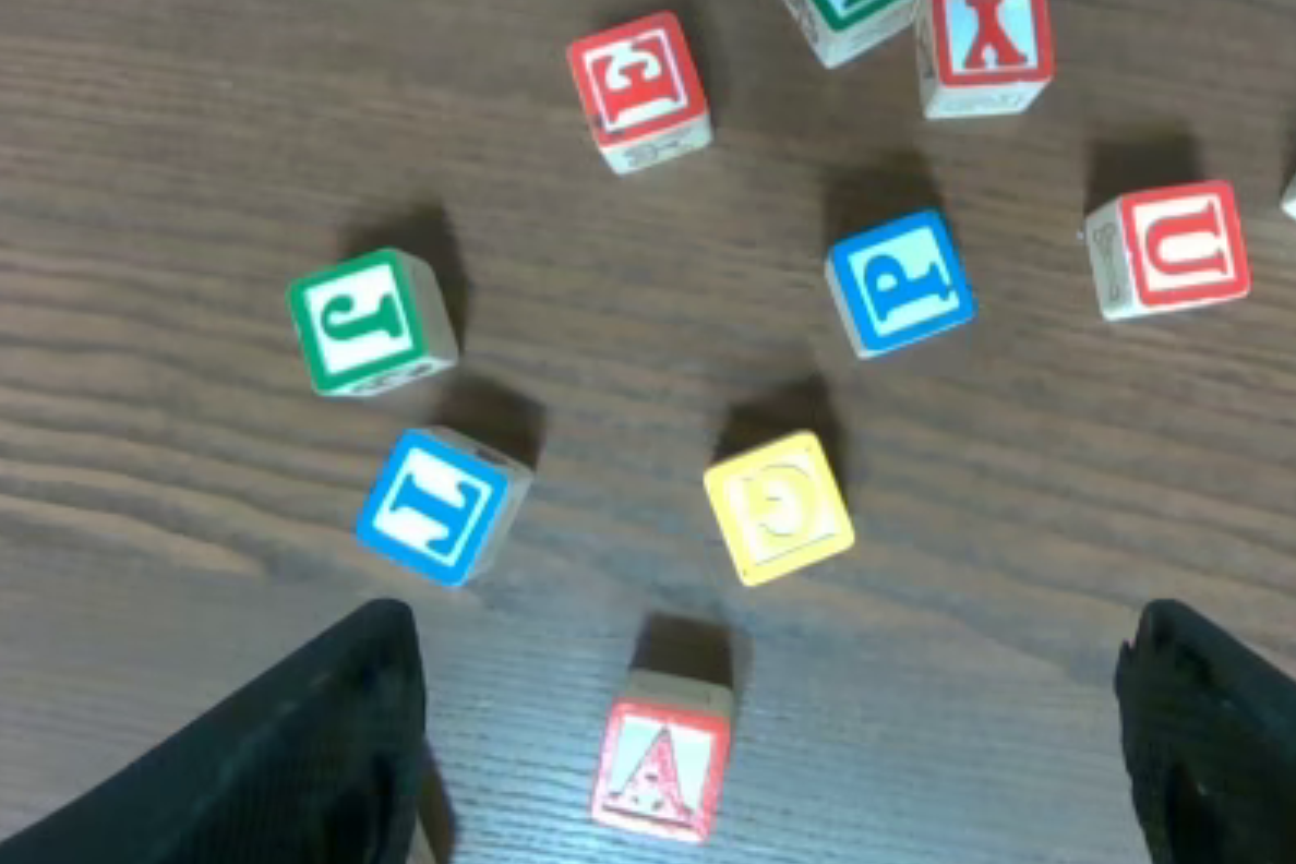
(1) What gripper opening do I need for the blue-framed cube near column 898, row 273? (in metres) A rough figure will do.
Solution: 0.03
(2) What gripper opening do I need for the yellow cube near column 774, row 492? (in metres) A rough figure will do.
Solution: 0.03
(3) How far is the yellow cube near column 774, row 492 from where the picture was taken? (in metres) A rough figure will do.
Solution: 0.26
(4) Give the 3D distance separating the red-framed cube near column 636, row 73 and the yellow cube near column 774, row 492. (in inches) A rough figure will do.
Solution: 4
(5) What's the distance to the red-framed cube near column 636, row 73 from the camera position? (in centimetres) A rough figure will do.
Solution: 27
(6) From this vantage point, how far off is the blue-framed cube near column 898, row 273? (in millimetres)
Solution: 269
